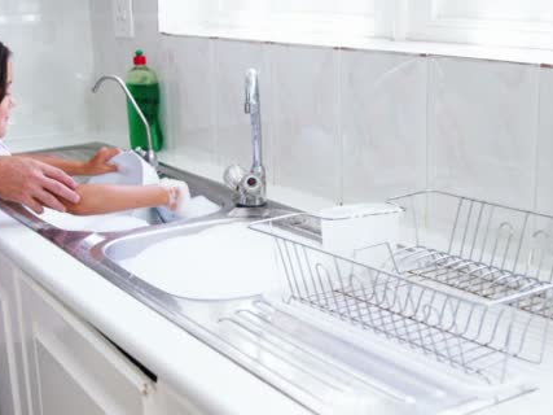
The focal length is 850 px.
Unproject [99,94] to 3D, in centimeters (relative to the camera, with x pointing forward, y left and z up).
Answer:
(249, 52, 33)

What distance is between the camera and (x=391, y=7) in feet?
5.16

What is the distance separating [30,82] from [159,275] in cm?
119

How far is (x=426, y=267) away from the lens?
3.95 feet

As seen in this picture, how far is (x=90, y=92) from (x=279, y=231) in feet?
3.92

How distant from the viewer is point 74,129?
2485 mm

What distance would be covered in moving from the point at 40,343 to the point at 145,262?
8.4 inches

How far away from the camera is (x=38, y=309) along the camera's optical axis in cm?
135

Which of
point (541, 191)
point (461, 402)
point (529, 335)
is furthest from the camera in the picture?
point (541, 191)

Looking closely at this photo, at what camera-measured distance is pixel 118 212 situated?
1.60 m

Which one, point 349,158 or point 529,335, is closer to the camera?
point 529,335

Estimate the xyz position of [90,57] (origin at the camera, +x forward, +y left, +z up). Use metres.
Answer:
(2.47, 0.54, 0.43)

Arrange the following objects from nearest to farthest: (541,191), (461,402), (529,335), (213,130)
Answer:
1. (461,402)
2. (529,335)
3. (541,191)
4. (213,130)

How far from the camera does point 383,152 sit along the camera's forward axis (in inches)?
56.8

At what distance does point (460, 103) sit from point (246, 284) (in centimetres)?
43

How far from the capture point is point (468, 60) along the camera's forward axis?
1256 mm

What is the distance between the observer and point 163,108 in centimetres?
215

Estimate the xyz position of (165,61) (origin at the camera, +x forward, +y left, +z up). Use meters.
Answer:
(2.10, 0.27, 0.36)

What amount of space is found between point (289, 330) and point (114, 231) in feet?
2.01

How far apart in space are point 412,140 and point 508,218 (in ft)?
0.75

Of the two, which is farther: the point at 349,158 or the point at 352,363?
the point at 349,158

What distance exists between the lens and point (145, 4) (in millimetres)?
2158

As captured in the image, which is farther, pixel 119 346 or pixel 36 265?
pixel 36 265
